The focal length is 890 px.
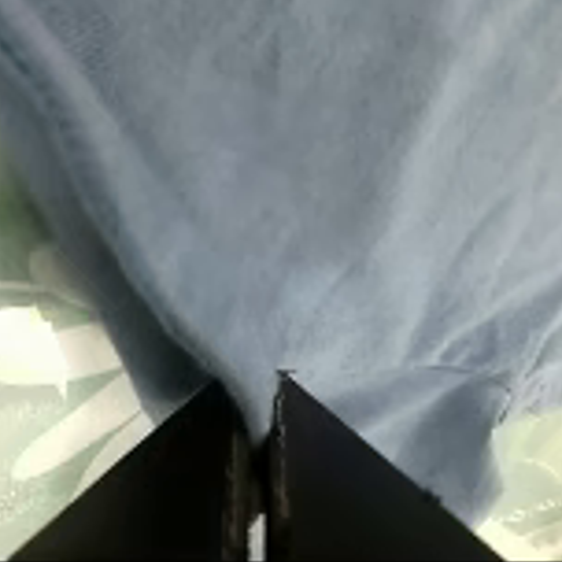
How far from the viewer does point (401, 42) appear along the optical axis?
0.182m

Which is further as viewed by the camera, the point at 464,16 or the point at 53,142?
the point at 464,16

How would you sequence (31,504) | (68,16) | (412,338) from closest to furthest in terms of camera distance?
1. (68,16)
2. (31,504)
3. (412,338)

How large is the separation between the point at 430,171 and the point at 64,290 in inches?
4.01

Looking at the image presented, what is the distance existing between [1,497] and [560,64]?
0.173 meters

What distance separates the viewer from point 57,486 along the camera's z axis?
0.621 ft

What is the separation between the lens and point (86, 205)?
0.483 ft

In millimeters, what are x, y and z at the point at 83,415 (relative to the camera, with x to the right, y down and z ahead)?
(-40, 28, 181)

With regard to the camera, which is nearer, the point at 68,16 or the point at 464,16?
the point at 68,16

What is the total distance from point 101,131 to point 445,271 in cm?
13.8

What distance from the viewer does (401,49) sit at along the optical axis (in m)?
0.183

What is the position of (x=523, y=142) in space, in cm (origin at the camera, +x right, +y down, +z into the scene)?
(6.7, -3.8, 24.6)

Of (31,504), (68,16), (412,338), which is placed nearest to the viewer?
(68,16)

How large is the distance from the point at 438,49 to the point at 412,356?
0.353 feet

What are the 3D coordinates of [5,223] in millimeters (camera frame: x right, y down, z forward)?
(-44, -9, 143)

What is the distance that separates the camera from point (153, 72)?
0.147 m

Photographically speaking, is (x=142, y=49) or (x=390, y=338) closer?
(x=142, y=49)

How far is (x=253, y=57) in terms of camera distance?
0.159m

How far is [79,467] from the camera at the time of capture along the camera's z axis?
7.50 inches

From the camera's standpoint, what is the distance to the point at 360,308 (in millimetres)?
233

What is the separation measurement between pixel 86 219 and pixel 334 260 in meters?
0.079

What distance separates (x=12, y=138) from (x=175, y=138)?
3.3cm

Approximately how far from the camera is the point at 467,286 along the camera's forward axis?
0.889 feet
